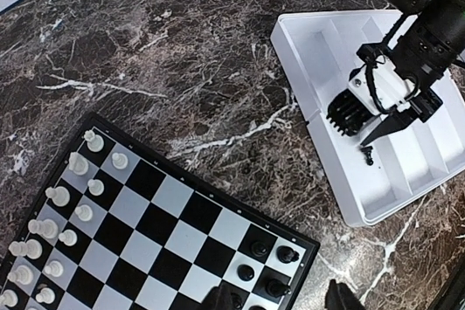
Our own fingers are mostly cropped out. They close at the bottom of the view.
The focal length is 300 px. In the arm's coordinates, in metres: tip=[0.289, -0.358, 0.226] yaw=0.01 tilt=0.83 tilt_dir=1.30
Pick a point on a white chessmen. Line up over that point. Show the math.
White chessmen: pixel (96, 142)
Going straight down, the gripper lands at: (218, 266)
Offset right in the image ≈ -0.131 m
Offset up in the image ≈ 0.111 m
Image right, in the arm's axes = (cos(yaw), sin(yaw)) = (cos(0.01), sin(0.01)) = (1.000, 0.010)
Image up, in the arm's axes = (-sin(yaw), cos(yaw)) = (-0.010, 1.000)
Move = offset right × image right + offset up × image up = -0.131 × (1.000, 0.010) + 0.111 × (-0.010, 1.000) = (-0.132, 0.110) m
New position = tip + move = (0.289, -0.358) + (-0.132, 0.110) = (0.157, -0.248) m
Length of the move = √((-0.132)² + 0.110²) = 0.172 m
Lined up before moving (within 0.02 m)? 0.172 ≥ 0.02, so no
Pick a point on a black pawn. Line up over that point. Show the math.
Black pawn: pixel (286, 253)
Going straight down, the gripper lands at: (218, 266)
Offset right in the image ≈ 0.066 m
Offset up in the image ≈ 0.013 m
Image right, in the arm's axes = (cos(yaw), sin(yaw)) = (cos(0.01), sin(0.01)) = (1.000, 0.010)
Image up, in the arm's axes = (-sin(yaw), cos(yaw)) = (-0.010, 1.000)
Move = offset right × image right + offset up × image up = 0.066 × (1.000, 0.010) + 0.013 × (-0.010, 1.000) = (0.066, 0.014) m
New position = tip + move = (0.289, -0.358) + (0.066, 0.014) = (0.355, -0.344) m
Length of the move = √(0.066² + 0.014²) = 0.067 m
Lined up before moving (within 0.02 m)? 0.067 ≥ 0.02, so no
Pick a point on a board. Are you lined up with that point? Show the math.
Board: pixel (163, 237)
Going straight down, the gripper lands at: (218, 266)
Offset right in the image ≈ -0.054 m
Offset up in the image ≈ 0.025 m
Image right, in the arm's axes = (cos(yaw), sin(yaw)) = (cos(0.01), sin(0.01)) = (1.000, 0.010)
Image up, in the arm's axes = (-sin(yaw), cos(yaw)) = (-0.010, 1.000)
Move = offset right × image right + offset up × image up = -0.054 × (1.000, 0.010) + 0.025 × (-0.010, 1.000) = (-0.054, 0.024) m
New position = tip + move = (0.289, -0.358) + (-0.054, 0.024) = (0.235, -0.334) m
Length of the move = √((-0.054)² + 0.024²) = 0.059 m
Lined up (within 0.02 m)? 0.059 ≥ 0.02, so no
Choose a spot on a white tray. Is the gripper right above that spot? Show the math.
White tray: pixel (416, 159)
Going straight down, the gripper lands at: (218, 266)
Offset right in the image ≈ 0.266 m
Offset up in the image ≈ 0.128 m
Image right, in the arm's axes = (cos(yaw), sin(yaw)) = (cos(0.01), sin(0.01)) = (1.000, 0.010)
Image up, in the arm's axes = (-sin(yaw), cos(yaw)) = (-0.010, 1.000)
Move = offset right × image right + offset up × image up = 0.266 × (1.000, 0.010) + 0.128 × (-0.010, 1.000) = (0.265, 0.131) m
New position = tip + move = (0.289, -0.358) + (0.265, 0.131) = (0.554, -0.227) m
Length of the move = √(0.265² + 0.131²) = 0.296 m
Lined up (within 0.02 m)? 0.296 ≥ 0.02, so no
